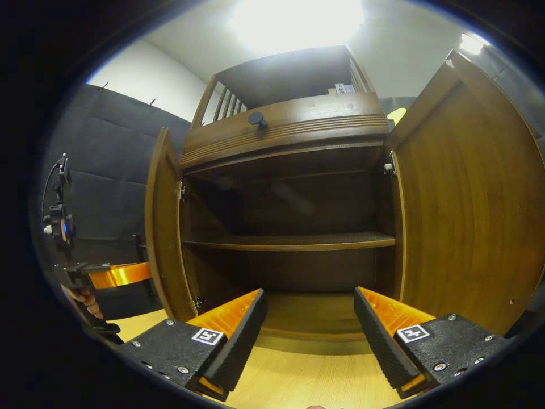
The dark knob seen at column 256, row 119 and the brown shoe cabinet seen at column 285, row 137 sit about 85 mm from each other.
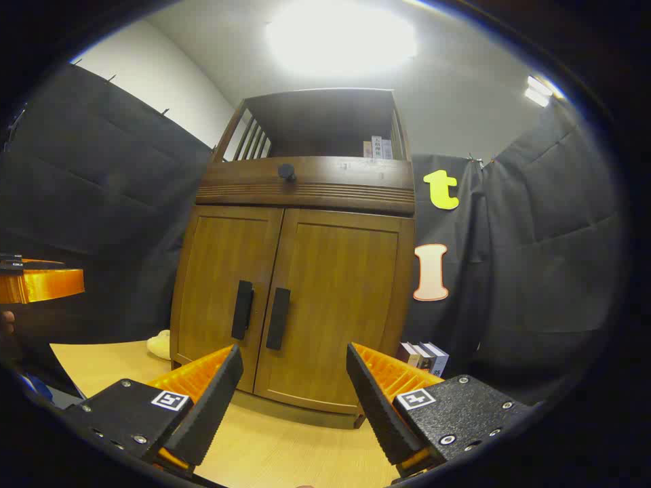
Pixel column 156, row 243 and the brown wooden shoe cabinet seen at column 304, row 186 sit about 1154 mm from each other.
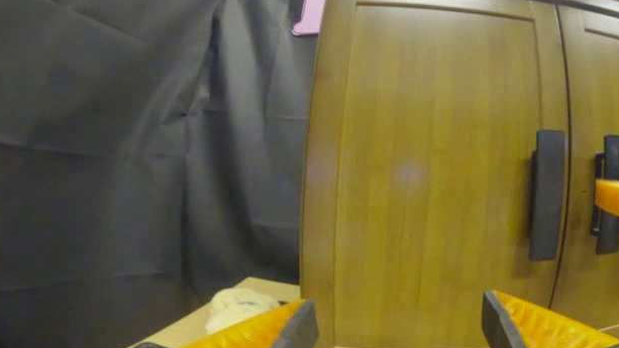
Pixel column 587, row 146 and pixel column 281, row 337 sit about 325 mm from each other.
